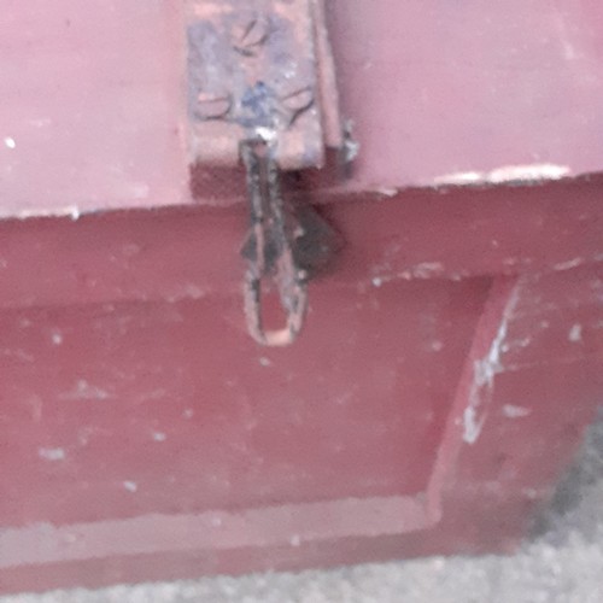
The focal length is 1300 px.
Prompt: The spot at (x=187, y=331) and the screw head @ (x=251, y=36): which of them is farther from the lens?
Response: The spot at (x=187, y=331).

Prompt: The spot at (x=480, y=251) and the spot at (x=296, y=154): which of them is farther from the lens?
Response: The spot at (x=480, y=251).

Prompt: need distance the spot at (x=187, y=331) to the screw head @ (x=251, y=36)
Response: Around 12.7 centimeters.

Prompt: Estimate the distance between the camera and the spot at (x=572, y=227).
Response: Around 36.5 centimeters.

